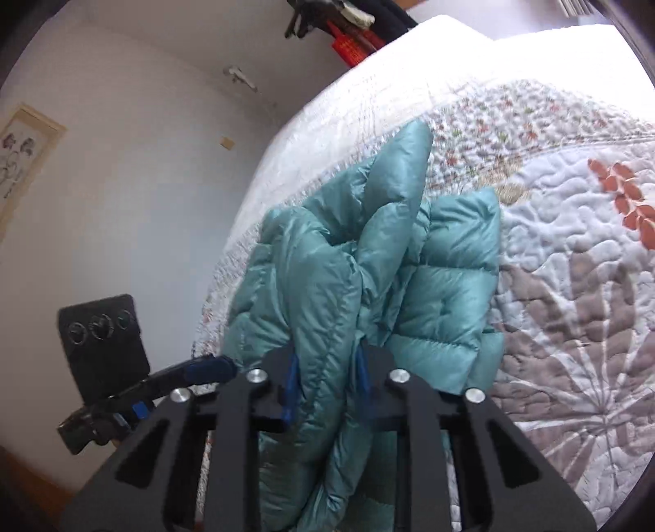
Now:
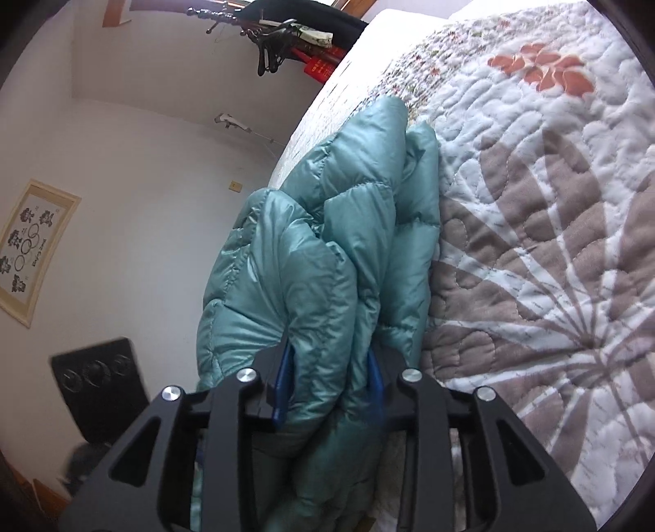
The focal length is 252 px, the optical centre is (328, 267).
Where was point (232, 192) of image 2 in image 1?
[223, 149]
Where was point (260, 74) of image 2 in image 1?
[286, 36]
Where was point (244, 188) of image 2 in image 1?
[235, 147]
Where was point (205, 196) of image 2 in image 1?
[195, 147]
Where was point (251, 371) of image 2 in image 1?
on the gripper
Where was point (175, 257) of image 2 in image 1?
[152, 206]
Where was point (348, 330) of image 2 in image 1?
moved
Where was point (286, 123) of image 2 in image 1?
[295, 90]
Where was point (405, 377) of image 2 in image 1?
on the gripper
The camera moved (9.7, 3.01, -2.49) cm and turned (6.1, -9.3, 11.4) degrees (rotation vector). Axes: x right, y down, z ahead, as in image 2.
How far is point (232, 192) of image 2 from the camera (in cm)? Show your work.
Match in image 1: (223, 149)
Lens distortion: too large to triangulate
Depth ~ 166.1 cm
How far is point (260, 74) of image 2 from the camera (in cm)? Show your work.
Match in image 1: (286, 36)
Lens distortion: too large to triangulate
Depth ~ 113.8 cm
